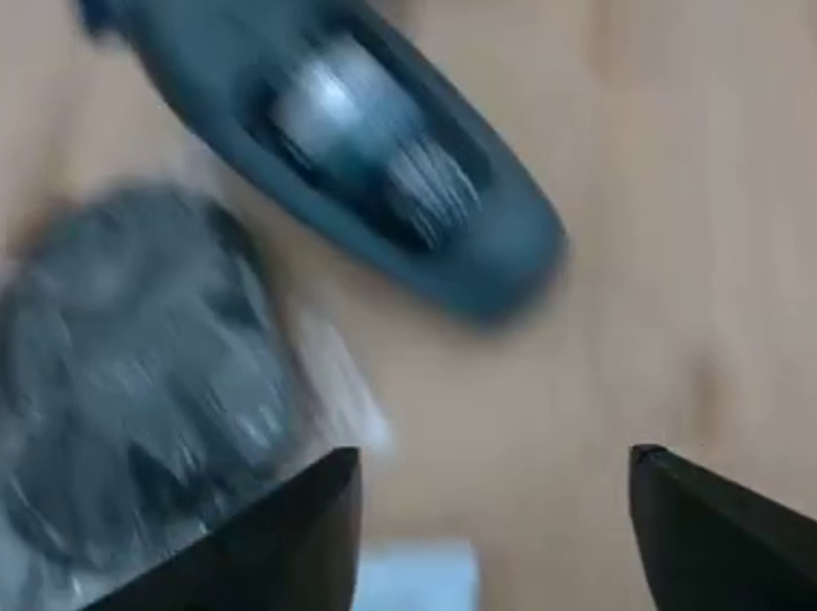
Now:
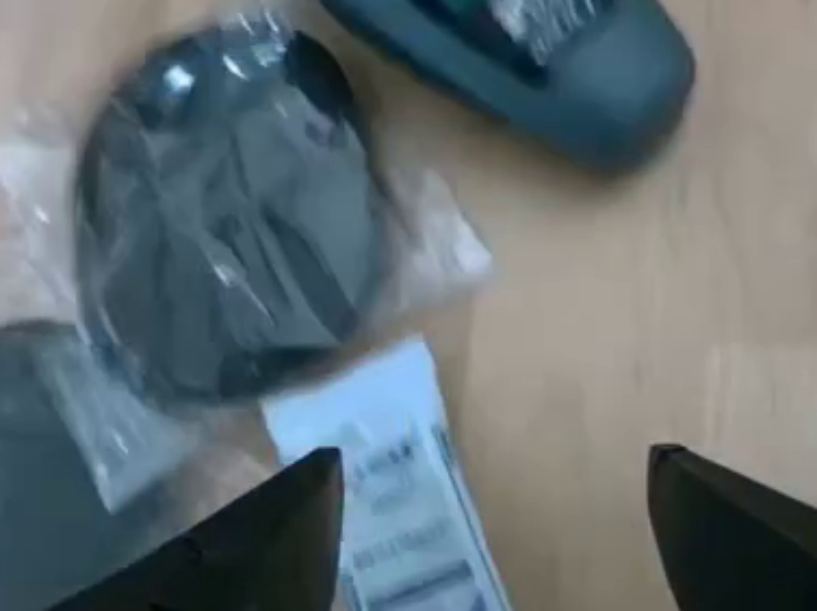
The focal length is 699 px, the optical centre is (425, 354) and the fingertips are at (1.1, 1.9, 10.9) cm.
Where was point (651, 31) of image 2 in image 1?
[526, 204]
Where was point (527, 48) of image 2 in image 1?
[418, 218]
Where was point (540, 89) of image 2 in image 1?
[429, 253]
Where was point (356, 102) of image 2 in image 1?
[261, 267]
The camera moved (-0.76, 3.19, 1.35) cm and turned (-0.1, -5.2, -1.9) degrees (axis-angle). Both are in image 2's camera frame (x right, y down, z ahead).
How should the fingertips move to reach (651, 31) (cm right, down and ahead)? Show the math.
Match in image 1: (526, 204)
Lens distortion: small
Corrected for the turn = (526, 204) rotated by (0.1, 5.2, 1.9) degrees = (597, 205)
Shift in y = 205 - 31 = 174 px
Pixels from centre = 205 - 354 = -149 px
Depth = (focal length × move down - pixels from centre × move ahead) / shift = (699 × 3.19 - (-149) × 1.35) / 174 = (2229.81 - (-201.15)) / 174 = 2430.96 / 174 = 14.0 cm
Right of the camera = (x - centre x) × depth / focal length = (651 - 425) × 14.0 / 699 = 4.5 cm
Down from the camera = (y - centre y) × depth / focal length = (31 - 354) × 14.0 / 699 = -6.5 cm
Offset = (right, down, depth) - fingertips = (4.5, -6.5, 14.0) - (1.1, 1.9, 10.9) = (3.4, -8.4, 3.1) cm
Between the fingers? no
